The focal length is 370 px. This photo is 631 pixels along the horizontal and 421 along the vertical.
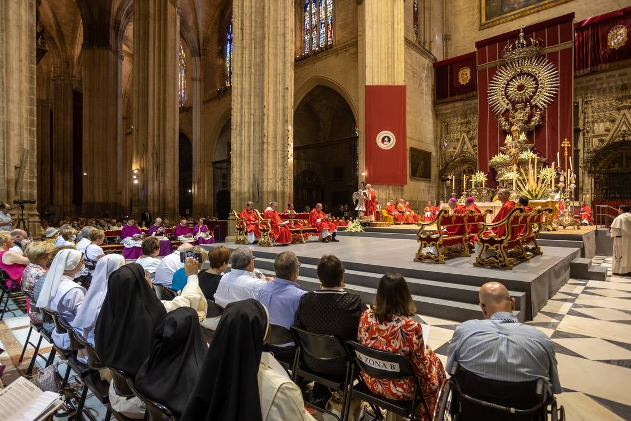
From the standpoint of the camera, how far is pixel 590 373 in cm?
293

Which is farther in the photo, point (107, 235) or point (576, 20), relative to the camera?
point (576, 20)

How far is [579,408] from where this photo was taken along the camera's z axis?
2.44 metres

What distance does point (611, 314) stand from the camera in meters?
4.48

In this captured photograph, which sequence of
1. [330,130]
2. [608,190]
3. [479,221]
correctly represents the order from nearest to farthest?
[479,221] → [608,190] → [330,130]

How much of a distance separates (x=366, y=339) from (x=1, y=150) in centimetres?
953

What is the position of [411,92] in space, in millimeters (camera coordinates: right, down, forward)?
(4417, -5452, 16933)

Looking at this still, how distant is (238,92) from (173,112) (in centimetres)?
710

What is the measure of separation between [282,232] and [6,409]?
27.2 ft

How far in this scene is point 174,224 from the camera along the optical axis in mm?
16583

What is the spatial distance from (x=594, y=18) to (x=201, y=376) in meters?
18.7

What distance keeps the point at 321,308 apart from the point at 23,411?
1.50 meters

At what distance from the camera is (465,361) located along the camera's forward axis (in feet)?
5.61

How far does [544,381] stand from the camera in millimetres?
1570

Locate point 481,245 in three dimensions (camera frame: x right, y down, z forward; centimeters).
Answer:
(273, 58, 602)

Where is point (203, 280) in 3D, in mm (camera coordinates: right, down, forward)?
(-1005, 625, 3285)

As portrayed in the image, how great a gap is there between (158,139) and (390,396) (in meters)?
17.3

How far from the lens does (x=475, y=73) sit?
1723cm

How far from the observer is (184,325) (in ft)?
4.79

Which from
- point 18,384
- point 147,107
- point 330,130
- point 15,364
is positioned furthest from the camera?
point 330,130

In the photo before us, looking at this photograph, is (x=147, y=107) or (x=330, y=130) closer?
(x=147, y=107)

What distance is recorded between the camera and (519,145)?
47.0 ft

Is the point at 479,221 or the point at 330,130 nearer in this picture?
the point at 479,221
